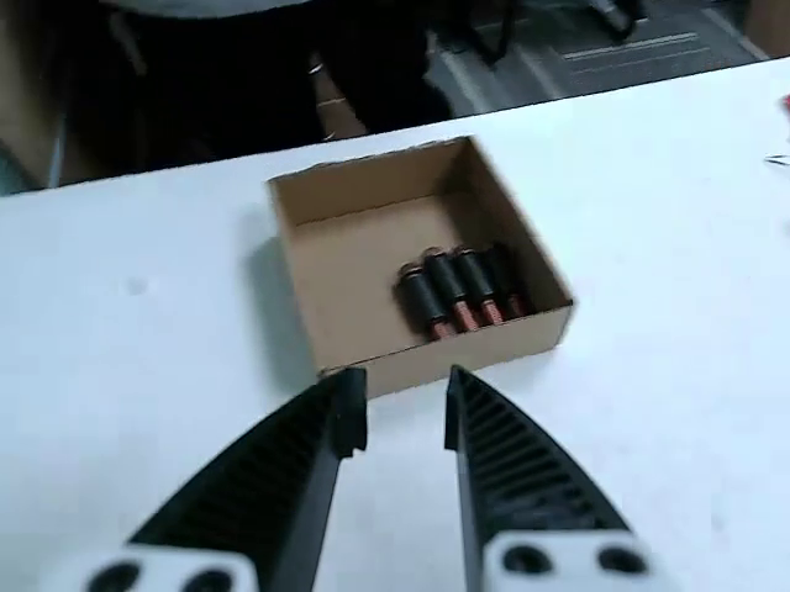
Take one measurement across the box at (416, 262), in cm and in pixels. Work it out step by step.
True size ≈ 14.9 cm
Edge pixels: (295, 295), (531, 231)
Size in pixels = √((531 − 295)² + (295 − 231)²) = 245 px
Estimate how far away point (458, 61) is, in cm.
159.6
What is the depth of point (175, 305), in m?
0.378
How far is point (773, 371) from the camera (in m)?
0.339
